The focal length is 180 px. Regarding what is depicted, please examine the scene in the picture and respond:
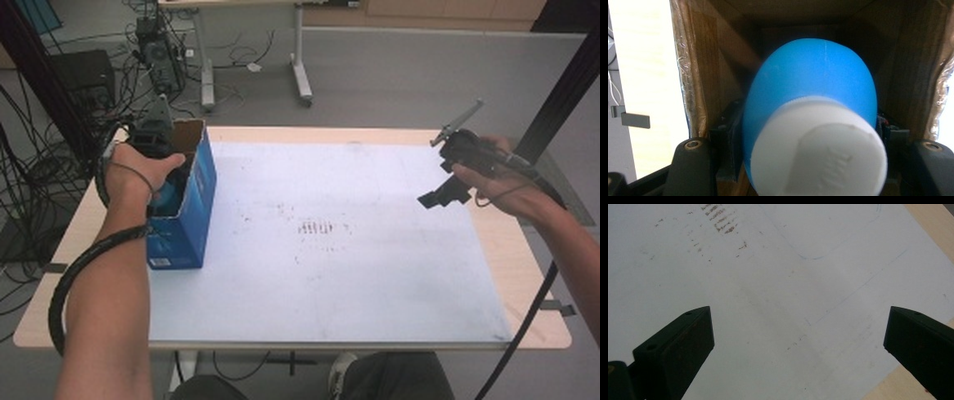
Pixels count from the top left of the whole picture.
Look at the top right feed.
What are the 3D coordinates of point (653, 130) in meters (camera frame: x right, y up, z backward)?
(-0.203, -0.051, -0.280)

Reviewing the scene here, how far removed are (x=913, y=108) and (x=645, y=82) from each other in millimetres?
322

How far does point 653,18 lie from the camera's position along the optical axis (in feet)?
0.79

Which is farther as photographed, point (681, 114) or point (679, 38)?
point (681, 114)

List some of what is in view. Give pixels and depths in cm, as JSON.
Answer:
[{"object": "white cap", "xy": [820, 159], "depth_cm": 5.5}, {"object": "blue bottle", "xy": [812, 90], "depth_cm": 7.0}]

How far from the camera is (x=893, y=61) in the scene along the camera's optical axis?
91 mm

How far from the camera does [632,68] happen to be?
0.857ft

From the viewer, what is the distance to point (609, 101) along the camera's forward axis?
0.30 m

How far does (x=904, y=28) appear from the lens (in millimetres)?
83

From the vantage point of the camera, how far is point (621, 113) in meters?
0.28

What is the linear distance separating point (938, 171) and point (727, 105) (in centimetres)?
8.5

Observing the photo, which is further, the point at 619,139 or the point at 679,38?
the point at 619,139

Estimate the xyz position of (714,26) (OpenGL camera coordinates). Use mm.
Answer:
(-27, 30, -73)

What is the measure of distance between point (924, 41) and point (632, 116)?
362 mm

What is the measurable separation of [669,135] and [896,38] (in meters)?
0.32

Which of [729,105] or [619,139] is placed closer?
[729,105]

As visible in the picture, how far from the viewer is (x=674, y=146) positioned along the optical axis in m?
0.28

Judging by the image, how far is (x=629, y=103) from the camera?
10.77 inches
